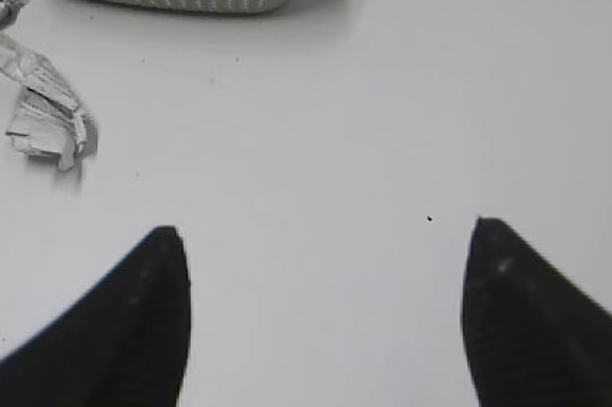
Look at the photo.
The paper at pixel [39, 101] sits 34.5 cm from the gripper's fingertips.
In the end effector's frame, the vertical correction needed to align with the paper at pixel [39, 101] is 8.3 cm down.
